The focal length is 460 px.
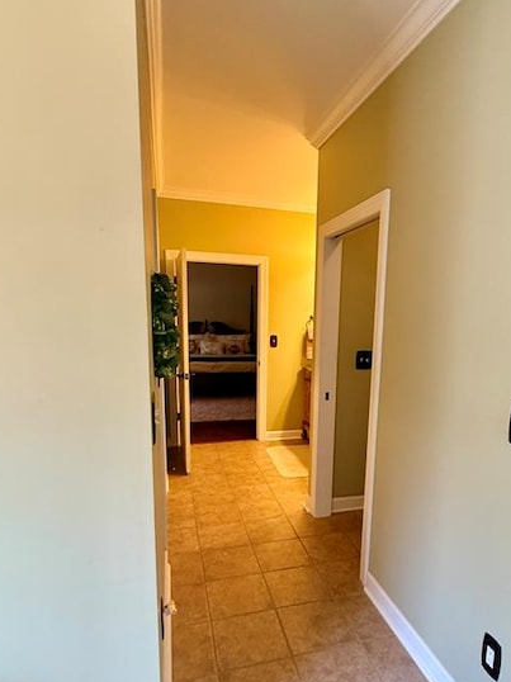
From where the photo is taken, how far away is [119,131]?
1.11 metres

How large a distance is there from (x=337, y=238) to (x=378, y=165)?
70cm

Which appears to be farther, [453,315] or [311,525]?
[311,525]

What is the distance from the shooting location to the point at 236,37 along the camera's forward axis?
2168 mm

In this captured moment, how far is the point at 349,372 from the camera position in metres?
3.18

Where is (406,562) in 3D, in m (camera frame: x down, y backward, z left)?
(1.02, -1.92, -0.69)

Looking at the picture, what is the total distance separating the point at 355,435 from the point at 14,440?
101 inches

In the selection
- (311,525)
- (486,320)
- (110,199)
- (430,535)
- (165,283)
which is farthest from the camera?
(311,525)

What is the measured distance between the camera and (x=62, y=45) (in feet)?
3.55

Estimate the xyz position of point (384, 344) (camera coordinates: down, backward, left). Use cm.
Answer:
(3, -218, -64)

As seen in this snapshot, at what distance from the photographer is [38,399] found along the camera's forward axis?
111 cm

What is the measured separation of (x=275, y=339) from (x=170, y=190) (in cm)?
178

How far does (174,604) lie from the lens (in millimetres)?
2249

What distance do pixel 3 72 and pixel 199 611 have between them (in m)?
2.20

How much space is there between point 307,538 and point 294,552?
0.20 m

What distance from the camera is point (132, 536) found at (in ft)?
3.83

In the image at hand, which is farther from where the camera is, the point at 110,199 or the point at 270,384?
the point at 270,384

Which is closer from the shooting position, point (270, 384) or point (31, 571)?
point (31, 571)

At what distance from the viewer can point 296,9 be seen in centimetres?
195

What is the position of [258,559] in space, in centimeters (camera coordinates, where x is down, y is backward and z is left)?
(134, -264, -2)

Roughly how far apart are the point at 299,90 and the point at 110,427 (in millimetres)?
2177

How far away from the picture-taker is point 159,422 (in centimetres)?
215

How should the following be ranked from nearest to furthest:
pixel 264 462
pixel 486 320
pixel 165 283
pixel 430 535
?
1. pixel 486 320
2. pixel 430 535
3. pixel 165 283
4. pixel 264 462
